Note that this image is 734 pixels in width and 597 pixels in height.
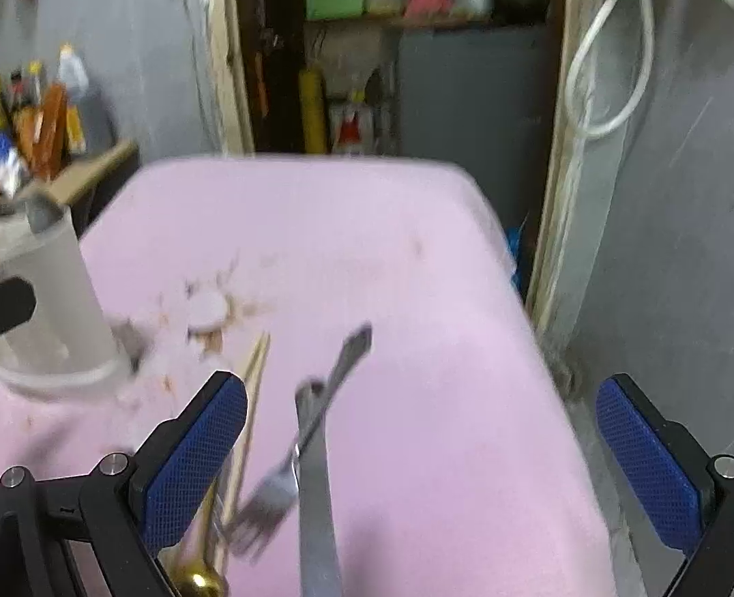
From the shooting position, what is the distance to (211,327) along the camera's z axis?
323 millimetres

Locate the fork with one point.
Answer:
[284, 482]

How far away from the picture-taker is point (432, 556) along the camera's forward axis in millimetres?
181

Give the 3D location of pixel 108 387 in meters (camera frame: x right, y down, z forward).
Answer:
(-0.197, 0.071, 0.270)

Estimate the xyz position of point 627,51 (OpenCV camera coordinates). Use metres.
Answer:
(0.506, -0.480, 0.601)

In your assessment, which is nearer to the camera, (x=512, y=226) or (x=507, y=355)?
(x=507, y=355)

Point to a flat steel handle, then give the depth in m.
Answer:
(317, 516), 0.206 m

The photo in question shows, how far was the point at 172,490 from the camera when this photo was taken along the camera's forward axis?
7.3 centimetres

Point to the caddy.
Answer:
[46,318]

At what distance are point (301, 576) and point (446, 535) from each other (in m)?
0.077

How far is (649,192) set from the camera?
2.192ft

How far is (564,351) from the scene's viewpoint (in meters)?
1.171

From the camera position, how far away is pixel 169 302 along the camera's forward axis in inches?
13.67

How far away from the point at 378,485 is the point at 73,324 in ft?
0.738

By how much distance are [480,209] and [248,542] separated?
0.406 metres

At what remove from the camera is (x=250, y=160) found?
55.9 cm

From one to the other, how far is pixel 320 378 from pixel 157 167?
479 mm

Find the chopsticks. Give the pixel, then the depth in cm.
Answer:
(239,464), 23.4 cm

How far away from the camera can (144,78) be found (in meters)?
0.693

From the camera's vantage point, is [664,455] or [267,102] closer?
[664,455]

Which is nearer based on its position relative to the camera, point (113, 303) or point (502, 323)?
point (502, 323)
